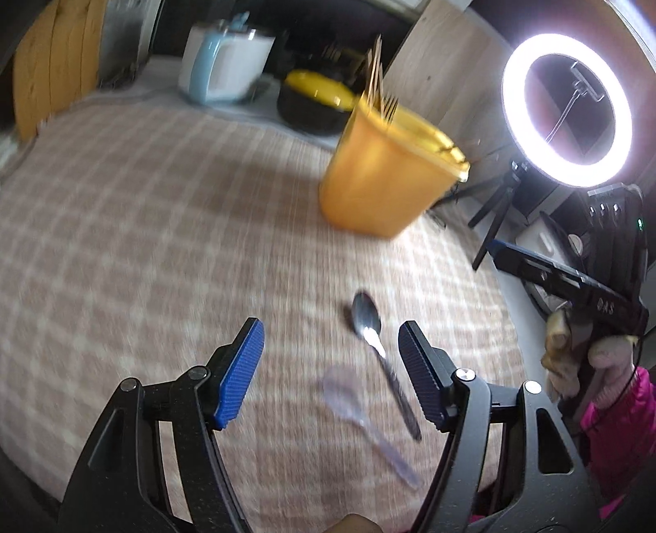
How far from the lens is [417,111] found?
48.1 cm

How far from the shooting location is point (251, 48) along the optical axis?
30.4cm

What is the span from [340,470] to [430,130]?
395 millimetres

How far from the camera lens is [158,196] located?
21.8cm

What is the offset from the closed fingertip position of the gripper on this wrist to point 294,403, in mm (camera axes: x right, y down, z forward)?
(-27, 77, 42)

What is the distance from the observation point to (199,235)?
0.218 m

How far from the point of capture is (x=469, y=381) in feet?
0.212

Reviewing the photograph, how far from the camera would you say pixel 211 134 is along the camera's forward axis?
31.0 centimetres

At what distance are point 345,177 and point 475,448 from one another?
0.837ft

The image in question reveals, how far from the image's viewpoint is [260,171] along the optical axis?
30.6 cm

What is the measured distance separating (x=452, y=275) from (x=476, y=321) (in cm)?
8.2

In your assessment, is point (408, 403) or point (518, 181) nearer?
point (408, 403)

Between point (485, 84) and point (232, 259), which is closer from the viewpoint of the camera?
point (232, 259)

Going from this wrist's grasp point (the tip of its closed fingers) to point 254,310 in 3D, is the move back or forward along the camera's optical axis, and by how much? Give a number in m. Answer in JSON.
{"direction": "forward", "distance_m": 0.073}

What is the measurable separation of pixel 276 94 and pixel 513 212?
989 mm

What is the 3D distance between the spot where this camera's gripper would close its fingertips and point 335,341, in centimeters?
9.7

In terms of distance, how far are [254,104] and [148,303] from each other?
42.7 cm

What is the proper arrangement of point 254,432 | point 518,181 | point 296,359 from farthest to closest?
point 518,181 → point 296,359 → point 254,432

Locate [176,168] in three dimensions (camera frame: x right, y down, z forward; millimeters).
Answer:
(-182, -109, 248)

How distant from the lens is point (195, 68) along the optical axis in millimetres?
267

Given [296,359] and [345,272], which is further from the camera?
[345,272]

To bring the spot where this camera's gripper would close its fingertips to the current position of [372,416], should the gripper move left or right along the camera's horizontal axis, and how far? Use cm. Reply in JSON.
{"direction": "right", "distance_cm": 3.8}

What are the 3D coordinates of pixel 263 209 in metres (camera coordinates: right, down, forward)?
(-0.074, -0.056, 0.272)

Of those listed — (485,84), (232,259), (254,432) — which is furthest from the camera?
(485,84)

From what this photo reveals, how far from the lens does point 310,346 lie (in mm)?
207

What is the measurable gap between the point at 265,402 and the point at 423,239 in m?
0.323

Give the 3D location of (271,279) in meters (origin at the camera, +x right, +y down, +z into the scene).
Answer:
(-0.053, 0.018, 0.227)
